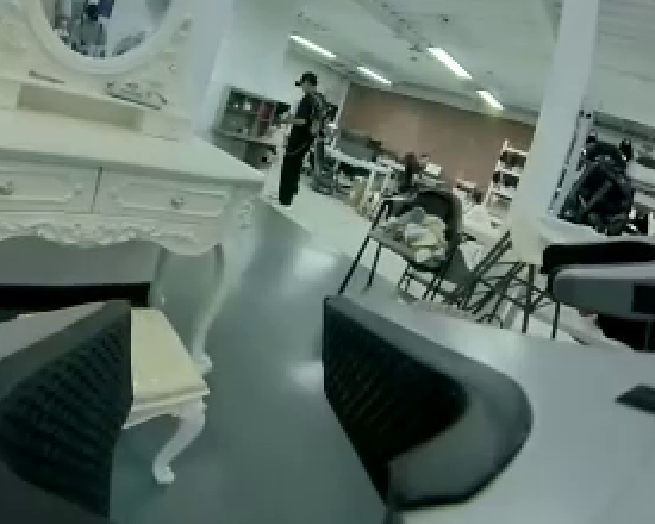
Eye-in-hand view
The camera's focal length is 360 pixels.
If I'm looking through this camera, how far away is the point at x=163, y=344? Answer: About 0.75 m
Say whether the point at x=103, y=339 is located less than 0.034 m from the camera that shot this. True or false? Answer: False
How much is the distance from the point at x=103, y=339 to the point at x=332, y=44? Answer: About 5.70 m
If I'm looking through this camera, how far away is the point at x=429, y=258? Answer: About 2.02 m
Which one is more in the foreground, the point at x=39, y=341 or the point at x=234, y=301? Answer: The point at x=39, y=341
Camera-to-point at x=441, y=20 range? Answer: About 3.77 m
